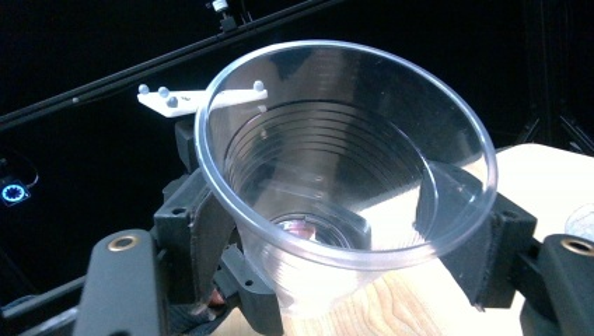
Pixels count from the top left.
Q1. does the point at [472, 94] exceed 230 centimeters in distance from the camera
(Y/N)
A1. N

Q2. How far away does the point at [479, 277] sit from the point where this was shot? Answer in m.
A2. Somewhere near 0.075 meters.

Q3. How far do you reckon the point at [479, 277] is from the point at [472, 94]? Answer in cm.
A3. They're about 121.5 centimeters apart.

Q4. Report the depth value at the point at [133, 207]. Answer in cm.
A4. Approximately 110.1 centimeters.

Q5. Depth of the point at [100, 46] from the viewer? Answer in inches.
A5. 37.0 inches from the camera.

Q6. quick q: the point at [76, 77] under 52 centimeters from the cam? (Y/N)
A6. N

